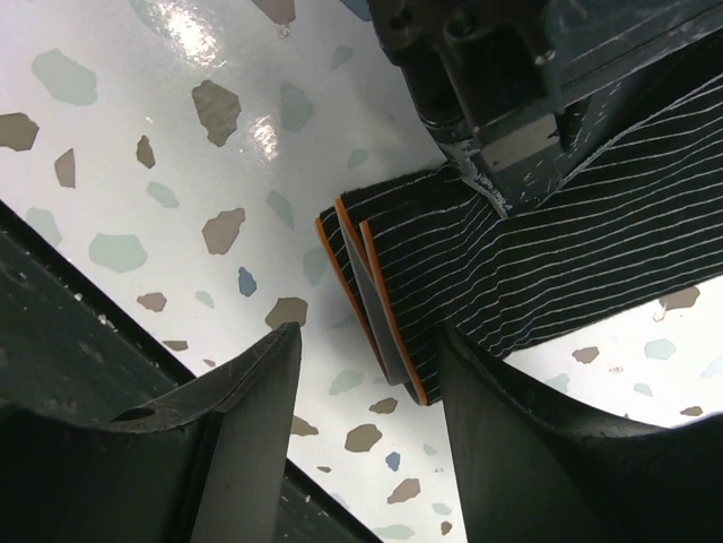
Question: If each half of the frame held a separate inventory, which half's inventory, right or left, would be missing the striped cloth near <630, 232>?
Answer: left

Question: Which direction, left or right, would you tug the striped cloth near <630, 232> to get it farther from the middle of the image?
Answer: right

